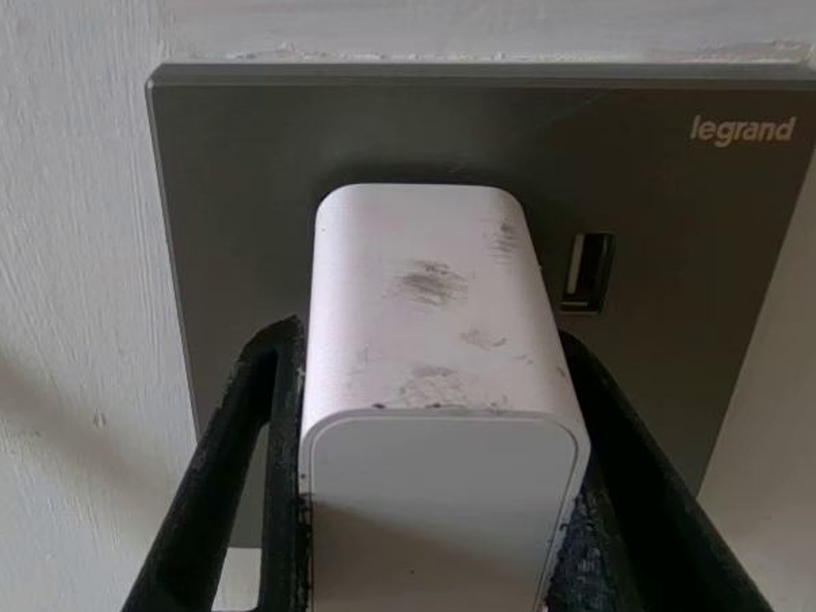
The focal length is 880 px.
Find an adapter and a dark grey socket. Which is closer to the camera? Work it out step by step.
Adapter: at (436, 456), depth ≈ 9.2 cm
Dark grey socket: at (692, 295), depth ≈ 13.0 cm
Comparison: 9.2 < 13.0
Closer: adapter
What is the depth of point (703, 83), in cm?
11.0
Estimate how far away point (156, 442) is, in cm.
16.6
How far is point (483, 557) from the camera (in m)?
0.102
